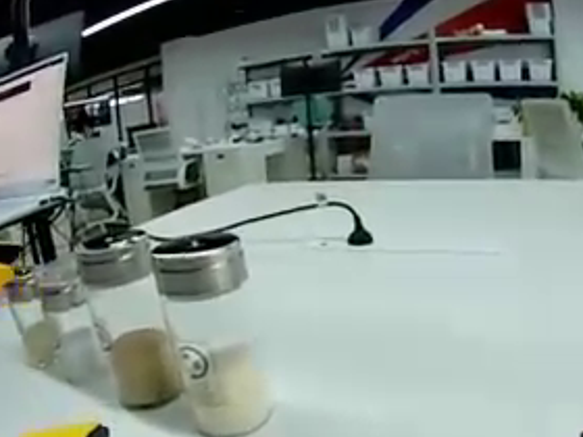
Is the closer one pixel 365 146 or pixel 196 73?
pixel 365 146

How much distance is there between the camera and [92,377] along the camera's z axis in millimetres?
341

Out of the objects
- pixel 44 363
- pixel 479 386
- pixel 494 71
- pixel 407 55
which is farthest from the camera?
pixel 407 55

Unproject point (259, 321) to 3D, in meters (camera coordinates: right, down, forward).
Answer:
(-0.033, 0.101, 0.426)

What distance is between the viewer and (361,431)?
9.88 inches

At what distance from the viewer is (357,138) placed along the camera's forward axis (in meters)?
5.45

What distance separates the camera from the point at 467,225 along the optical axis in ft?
2.22

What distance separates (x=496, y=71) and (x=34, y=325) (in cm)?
515.1

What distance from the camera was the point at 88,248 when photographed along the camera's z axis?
28.7 cm

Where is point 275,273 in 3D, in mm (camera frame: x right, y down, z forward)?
(-20, 70, 558)

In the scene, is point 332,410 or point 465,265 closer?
point 332,410

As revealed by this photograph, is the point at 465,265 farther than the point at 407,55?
No

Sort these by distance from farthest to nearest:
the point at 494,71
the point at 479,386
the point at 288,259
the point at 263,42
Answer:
the point at 263,42 > the point at 494,71 > the point at 288,259 > the point at 479,386

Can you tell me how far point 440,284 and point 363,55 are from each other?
526.3 cm

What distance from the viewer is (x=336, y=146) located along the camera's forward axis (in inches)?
214.96

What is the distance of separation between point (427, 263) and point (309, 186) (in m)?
0.73

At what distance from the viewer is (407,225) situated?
71.7 cm

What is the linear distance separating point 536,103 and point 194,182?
2.99m

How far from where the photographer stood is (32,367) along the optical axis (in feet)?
1.19

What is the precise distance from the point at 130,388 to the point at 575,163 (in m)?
1.99

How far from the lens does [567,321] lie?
1.090 ft

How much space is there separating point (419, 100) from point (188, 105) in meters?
5.17

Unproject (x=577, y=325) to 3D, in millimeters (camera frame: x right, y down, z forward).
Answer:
(252, 95, 321)
